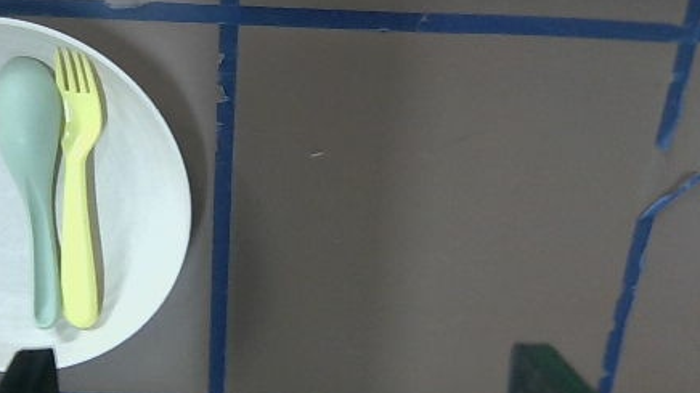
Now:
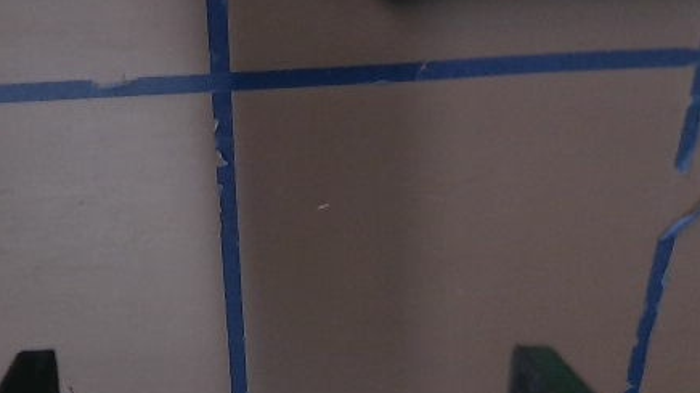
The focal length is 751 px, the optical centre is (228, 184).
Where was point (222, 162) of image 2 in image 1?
[223, 98]
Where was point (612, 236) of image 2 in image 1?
[595, 209]
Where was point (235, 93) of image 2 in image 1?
[241, 27]
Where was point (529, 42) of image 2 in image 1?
[525, 2]
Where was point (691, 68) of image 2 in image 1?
[674, 44]
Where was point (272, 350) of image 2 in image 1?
[253, 304]
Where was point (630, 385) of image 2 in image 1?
[605, 373]
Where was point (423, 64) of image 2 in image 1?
[424, 15]
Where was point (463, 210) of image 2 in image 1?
[453, 169]
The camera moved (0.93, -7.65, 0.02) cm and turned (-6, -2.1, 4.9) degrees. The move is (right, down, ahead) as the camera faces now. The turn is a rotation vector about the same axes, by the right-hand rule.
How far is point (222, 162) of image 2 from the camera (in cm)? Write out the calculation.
Same point in image 1: (223, 98)
Lens distortion: small
Without the rotation = (223, 98) rotated by (6, 2.1, -4.9) degrees = (240, 17)
Disparity in y = 17 - 162 = -145 px
Pixels from centre = 17 - 184 = -167 px
Depth = (focal length × move down - pixels from centre × move ahead) / disparity = (751 × (-7.65) - (-167) × 0.02) / (-145) = (-5745.15 - (-3.34)) / (-145) = -5741.81 / (-145) = 39.6 cm
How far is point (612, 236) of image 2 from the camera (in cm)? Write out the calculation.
Same point in image 1: (595, 209)
Lens distortion: small
Without the rotation = (595, 209) rotated by (6, 2.1, -4.9) degrees = (629, 97)
Disparity in y = 97 - 236 = -139 px
Pixels from centre = 97 - 184 = -87 px
Depth = (focal length × move down - pixels from centre × move ahead) / disparity = (751 × (-7.65) - (-87) × 0.02) / (-139) = (-5745.15 - (-1.74)) / (-139) = -5743.41 / (-139) = 41.3 cm
